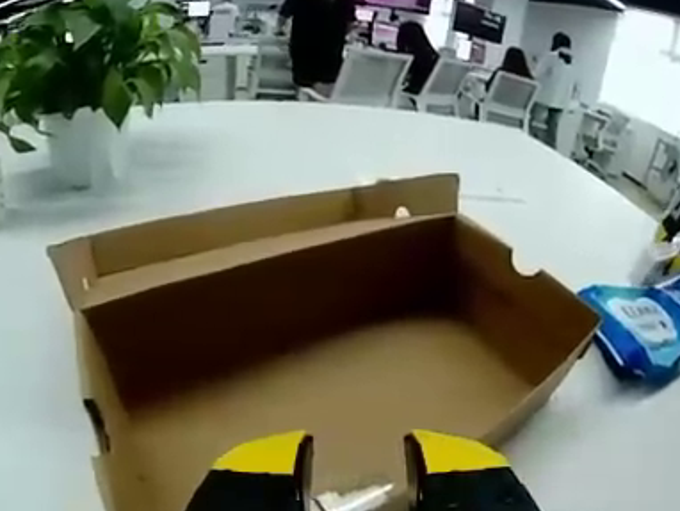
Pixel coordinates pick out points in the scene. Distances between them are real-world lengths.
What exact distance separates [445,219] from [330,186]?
0.270 m

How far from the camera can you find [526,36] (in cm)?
529.1

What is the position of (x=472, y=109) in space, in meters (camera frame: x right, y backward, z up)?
(1.117, -2.911, 1.261)

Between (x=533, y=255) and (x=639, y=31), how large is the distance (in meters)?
5.773

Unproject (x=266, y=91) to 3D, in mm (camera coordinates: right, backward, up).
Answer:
(-623, -2876, 1356)

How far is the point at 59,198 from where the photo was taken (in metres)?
0.447

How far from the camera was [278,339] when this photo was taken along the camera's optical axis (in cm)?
26.8

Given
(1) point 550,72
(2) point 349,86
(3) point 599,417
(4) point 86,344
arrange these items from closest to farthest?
(4) point 86,344
(3) point 599,417
(2) point 349,86
(1) point 550,72

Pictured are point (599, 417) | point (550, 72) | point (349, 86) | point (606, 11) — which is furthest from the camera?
point (606, 11)

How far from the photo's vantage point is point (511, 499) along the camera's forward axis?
6.2 cm

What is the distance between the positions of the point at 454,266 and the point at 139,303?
0.804ft

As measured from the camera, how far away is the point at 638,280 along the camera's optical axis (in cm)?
37.7

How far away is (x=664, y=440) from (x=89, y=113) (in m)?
0.747

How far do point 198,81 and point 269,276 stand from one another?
448 millimetres

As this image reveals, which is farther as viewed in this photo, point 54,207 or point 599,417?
point 54,207

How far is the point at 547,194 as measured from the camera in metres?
0.643

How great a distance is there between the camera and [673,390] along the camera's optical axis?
0.253 metres

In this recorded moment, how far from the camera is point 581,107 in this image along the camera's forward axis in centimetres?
336.4

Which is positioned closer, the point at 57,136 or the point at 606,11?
the point at 57,136

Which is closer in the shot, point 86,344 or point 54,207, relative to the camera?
point 86,344

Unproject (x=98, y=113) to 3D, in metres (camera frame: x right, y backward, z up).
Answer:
(-0.333, -0.413, 0.197)

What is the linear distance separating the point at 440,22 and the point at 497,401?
170.59 inches

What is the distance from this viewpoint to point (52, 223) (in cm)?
39.0
